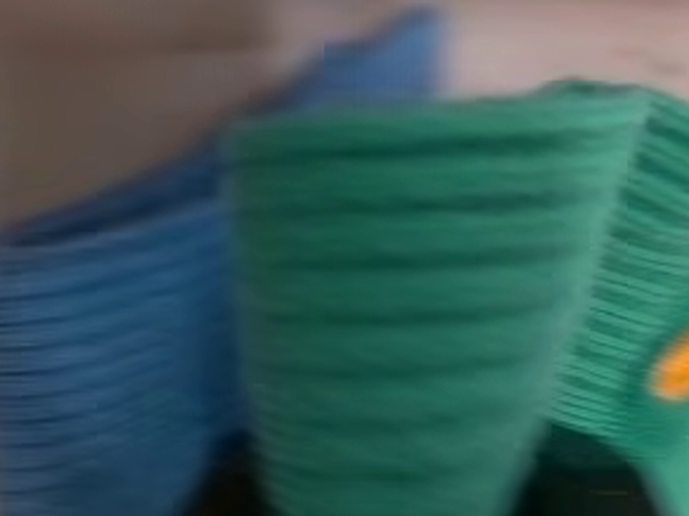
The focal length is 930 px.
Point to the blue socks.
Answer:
(100, 391)

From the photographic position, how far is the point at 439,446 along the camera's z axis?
0.063m

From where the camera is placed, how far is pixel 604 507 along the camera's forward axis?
0.068 meters

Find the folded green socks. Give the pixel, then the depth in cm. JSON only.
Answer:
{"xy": [514, 325], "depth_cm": 6.0}

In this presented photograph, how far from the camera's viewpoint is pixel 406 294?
58mm

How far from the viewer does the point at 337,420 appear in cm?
6.2

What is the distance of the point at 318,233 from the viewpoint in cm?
5.8

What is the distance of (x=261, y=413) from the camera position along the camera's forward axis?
0.064m
